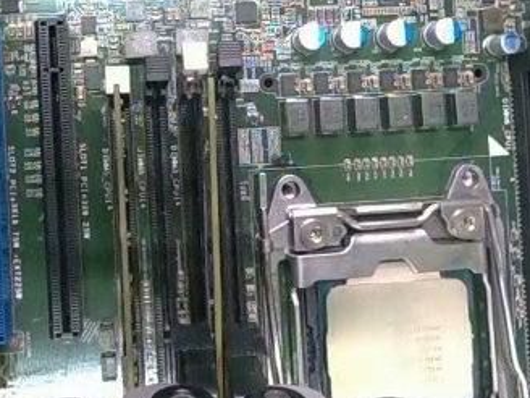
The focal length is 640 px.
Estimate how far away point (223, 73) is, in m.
0.178
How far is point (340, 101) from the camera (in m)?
0.189
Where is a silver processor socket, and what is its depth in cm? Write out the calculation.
Position in the image: (398, 319)
Edge pixels: (263, 313), (509, 301)
Apparent size = sqrt((509 - 263)**2 + (313 - 301)**2) = 246 px
True size ~ 7.4 cm
Depth = focal length * true size / apparent size = 640 * 7.4 / 246 = 19.3 cm
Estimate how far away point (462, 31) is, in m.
0.198
